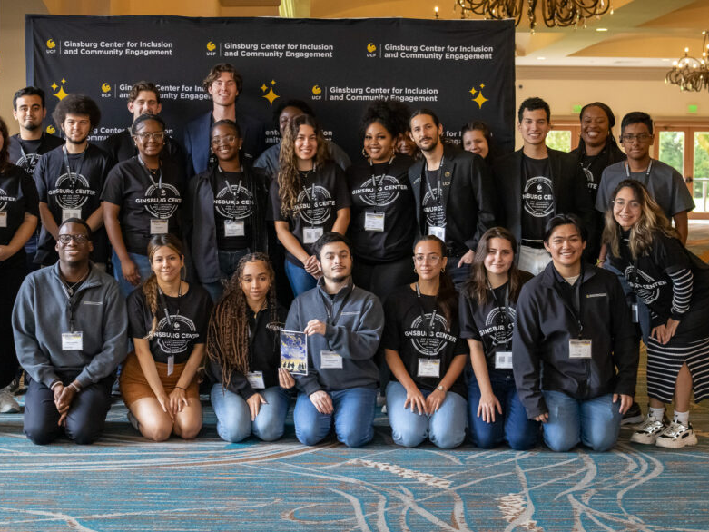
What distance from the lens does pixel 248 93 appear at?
5.48 m

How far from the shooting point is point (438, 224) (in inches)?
182

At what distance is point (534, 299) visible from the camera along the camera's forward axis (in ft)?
13.1

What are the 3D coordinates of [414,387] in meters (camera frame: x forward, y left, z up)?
(4.13, -0.27, -0.56)

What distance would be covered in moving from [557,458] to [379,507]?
3.40 ft

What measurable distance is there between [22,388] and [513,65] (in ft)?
11.5

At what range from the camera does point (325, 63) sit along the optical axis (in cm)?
551

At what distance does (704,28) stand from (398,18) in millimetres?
11252

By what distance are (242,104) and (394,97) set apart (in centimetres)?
94

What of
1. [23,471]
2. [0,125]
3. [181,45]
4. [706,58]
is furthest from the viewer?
[706,58]

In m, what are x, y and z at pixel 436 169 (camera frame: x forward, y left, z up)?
(4.60, -0.42, 0.50)

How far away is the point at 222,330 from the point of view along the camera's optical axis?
4189 mm

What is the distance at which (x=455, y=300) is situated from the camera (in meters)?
4.26

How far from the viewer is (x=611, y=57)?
65.0 ft

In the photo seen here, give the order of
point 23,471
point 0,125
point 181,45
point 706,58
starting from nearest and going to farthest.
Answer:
point 23,471 → point 0,125 → point 181,45 → point 706,58

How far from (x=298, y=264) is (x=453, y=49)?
1848 millimetres

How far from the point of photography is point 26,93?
4.67 metres

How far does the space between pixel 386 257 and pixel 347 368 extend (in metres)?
0.73

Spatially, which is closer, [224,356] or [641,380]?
[224,356]

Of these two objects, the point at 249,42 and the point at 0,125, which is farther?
the point at 249,42

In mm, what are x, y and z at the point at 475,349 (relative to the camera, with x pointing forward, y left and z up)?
(4126, -553, -385)

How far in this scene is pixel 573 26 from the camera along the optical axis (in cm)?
1537
